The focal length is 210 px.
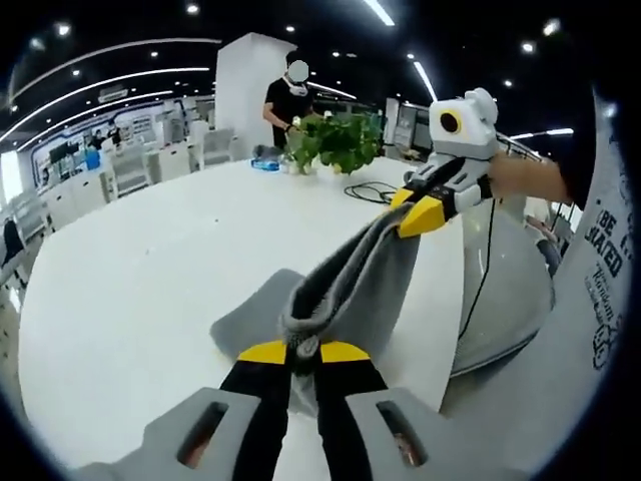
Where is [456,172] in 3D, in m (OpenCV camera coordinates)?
(0.174, -0.084, 0.203)

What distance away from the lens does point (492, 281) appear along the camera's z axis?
1.070 feet

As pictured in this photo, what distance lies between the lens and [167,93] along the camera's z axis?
3.783 meters

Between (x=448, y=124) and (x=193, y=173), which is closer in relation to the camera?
(x=448, y=124)

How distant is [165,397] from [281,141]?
69.55 inches

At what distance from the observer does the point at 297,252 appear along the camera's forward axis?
1.435ft

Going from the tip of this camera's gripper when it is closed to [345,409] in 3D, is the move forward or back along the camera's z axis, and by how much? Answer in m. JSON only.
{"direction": "back", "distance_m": 0.074}

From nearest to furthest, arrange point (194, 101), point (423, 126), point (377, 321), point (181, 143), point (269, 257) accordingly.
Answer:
point (377, 321) → point (269, 257) → point (181, 143) → point (194, 101) → point (423, 126)

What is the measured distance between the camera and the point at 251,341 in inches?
10.02

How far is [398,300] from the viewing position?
0.597 feet

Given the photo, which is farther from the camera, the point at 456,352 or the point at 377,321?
the point at 456,352

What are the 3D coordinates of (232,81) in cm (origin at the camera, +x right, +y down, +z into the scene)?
(-132.2, -269.5, 261.3)

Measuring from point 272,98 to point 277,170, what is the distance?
0.976 m

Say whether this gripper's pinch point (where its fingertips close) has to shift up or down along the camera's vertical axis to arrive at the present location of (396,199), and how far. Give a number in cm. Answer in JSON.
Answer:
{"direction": "up", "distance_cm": 9.5}

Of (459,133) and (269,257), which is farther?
(269,257)

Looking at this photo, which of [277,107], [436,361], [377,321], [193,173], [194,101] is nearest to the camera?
[377,321]

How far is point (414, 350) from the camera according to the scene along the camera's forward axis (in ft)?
0.835

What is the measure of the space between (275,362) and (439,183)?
0.236m

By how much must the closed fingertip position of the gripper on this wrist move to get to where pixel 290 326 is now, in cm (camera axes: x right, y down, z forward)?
(-1.0, -0.2, -0.8)

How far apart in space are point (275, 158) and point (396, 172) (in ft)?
2.515

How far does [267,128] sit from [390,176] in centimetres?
225.9

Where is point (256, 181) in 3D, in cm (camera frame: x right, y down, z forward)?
(-22.1, -24.5, 81.3)

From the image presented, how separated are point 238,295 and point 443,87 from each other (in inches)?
244.20

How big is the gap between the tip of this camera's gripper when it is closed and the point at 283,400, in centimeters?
6.4

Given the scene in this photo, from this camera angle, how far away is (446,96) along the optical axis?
12.658ft

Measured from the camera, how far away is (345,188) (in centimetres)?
81.5

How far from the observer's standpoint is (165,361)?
20.0 centimetres
